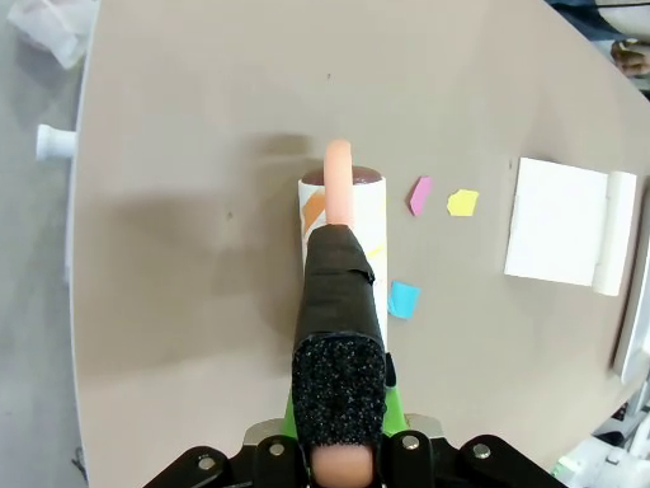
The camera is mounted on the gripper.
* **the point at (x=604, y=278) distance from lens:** 0.350 m.
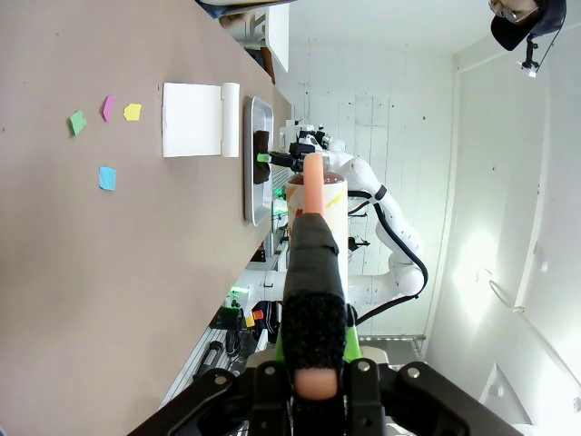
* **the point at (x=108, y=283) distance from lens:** 0.306 m.
